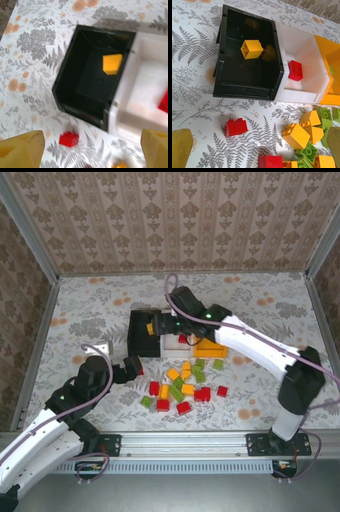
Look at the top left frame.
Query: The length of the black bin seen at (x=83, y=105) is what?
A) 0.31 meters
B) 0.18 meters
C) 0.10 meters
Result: B) 0.18 meters
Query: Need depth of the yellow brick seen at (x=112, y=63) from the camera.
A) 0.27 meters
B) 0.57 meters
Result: A) 0.27 meters
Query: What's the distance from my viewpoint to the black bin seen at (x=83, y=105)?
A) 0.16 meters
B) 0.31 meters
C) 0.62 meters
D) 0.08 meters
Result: B) 0.31 meters
